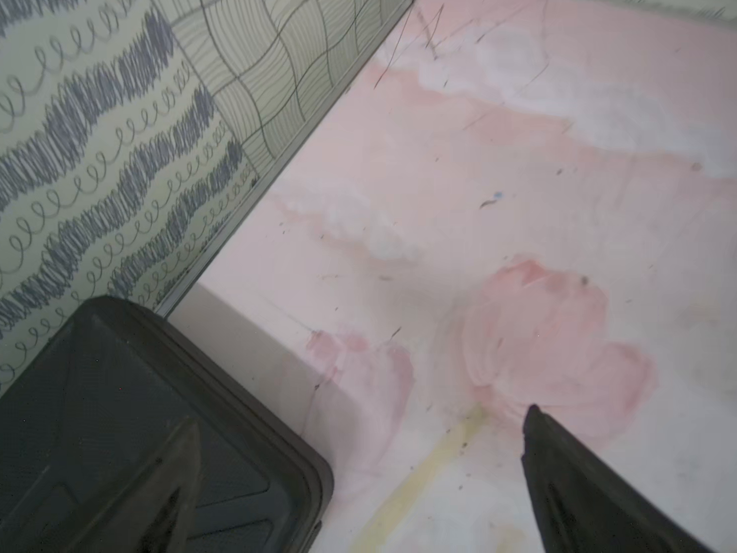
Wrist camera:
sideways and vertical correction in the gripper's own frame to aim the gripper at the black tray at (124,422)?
Left by 12.2 centimeters, down by 6.4 centimeters.
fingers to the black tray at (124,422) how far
About 14.7 centimeters.
